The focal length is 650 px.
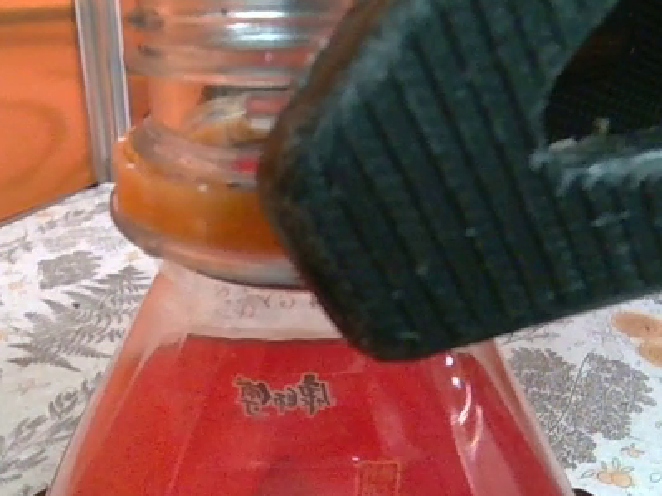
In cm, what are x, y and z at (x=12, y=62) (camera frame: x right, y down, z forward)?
(-32.3, -18.8, 65.3)

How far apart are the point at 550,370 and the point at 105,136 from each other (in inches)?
22.99

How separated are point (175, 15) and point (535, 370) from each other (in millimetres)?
384

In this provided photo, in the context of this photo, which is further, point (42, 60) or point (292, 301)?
point (42, 60)

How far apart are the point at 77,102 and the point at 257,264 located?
759 mm

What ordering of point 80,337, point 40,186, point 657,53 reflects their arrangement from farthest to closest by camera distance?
point 40,186, point 80,337, point 657,53

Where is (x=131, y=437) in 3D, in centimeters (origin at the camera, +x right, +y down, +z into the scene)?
(-2.0, 1.9, 6.2)

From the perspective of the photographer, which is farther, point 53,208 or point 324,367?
point 53,208

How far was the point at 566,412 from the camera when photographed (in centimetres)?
36.5

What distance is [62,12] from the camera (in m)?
0.704

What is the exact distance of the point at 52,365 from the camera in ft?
1.273

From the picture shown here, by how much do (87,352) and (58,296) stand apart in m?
0.091

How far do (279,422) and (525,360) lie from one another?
0.382 m

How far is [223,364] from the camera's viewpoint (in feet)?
0.203

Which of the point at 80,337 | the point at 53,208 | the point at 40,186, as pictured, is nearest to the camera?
the point at 80,337

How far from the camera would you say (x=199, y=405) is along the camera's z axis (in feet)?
0.197

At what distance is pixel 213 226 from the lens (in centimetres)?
6.2

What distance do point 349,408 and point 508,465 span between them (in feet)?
0.056

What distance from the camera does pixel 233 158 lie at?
0.061 m

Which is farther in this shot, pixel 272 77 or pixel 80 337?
pixel 80 337

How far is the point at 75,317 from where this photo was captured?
446 millimetres

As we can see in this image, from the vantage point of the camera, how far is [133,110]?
0.771 meters

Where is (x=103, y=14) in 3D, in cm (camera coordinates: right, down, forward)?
(-25.1, -25.8, 72.2)
